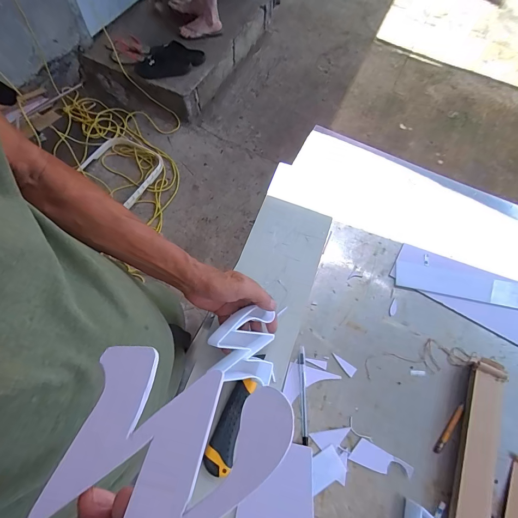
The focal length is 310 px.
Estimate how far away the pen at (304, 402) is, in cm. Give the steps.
Edge pixels: (301, 347), (305, 445)
Real size across the view ≈ 15.1 cm
Size in the image = √((305 - 301)² + (445 - 347)²) = 98 px
Distance = focal length × real size / size in the image = 310 × 15.1 / 98 = 47.8 cm
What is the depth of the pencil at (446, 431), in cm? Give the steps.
Edge pixels: (463, 404), (435, 453)
Real size across the view ≈ 8.5 cm
Size in the image = √((463 - 435)² + (453 - 404)²) = 56 px
Distance = focal length × real size / size in the image = 310 × 8.5 / 56 = 47.1 cm
